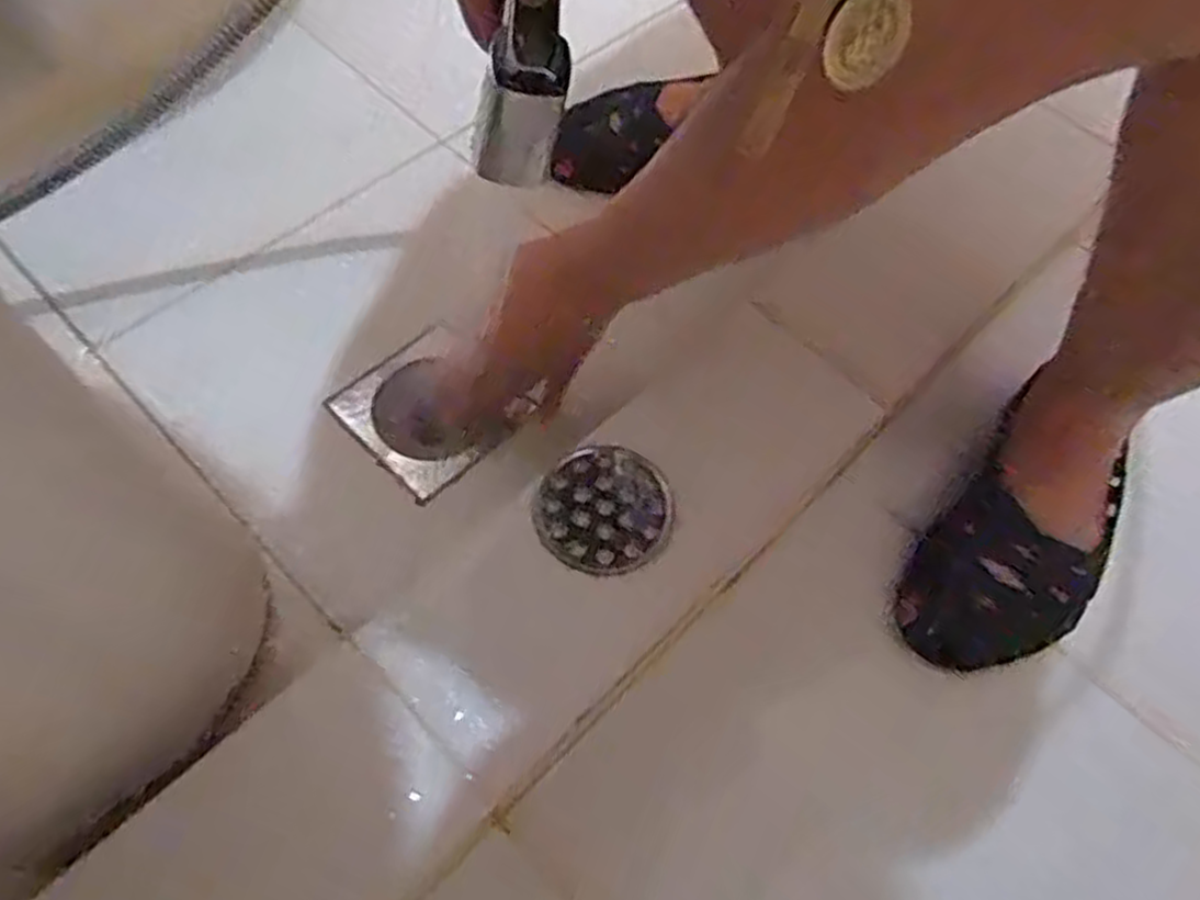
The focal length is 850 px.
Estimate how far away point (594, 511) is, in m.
0.435
